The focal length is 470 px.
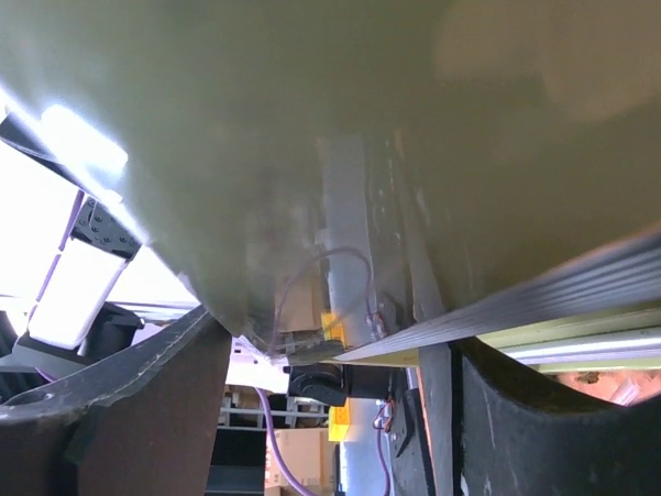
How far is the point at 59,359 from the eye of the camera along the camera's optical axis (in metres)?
0.522

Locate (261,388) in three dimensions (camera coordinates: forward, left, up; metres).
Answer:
(0.603, 0.088, -0.179)

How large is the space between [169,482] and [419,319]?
62 millimetres

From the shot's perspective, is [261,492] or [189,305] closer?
[189,305]

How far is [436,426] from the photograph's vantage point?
104 mm

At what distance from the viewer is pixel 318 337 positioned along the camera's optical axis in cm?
12.7

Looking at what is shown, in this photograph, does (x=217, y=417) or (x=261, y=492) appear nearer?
(x=217, y=417)

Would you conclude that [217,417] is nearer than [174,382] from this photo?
No

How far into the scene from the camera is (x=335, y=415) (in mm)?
1023

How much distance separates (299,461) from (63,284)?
385.6 centimetres

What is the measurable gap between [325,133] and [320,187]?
0.011 meters

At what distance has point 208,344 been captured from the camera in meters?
0.116

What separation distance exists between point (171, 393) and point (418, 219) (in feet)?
0.192

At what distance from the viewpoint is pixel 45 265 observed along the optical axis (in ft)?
2.968

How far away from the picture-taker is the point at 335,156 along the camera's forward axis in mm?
67

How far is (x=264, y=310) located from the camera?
0.366ft

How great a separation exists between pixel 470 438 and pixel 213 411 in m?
0.071

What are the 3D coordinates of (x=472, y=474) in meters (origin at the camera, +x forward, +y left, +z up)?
(0.074, -0.023, -0.036)

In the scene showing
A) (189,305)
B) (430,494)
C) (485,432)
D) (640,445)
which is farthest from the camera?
(189,305)

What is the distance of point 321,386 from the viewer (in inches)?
22.96

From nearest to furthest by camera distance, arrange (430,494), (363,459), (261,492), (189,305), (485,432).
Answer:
1. (485,432)
2. (430,494)
3. (363,459)
4. (189,305)
5. (261,492)

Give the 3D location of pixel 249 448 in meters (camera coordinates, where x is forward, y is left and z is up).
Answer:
(4.627, 0.793, -1.958)

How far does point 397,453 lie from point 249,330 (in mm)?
531
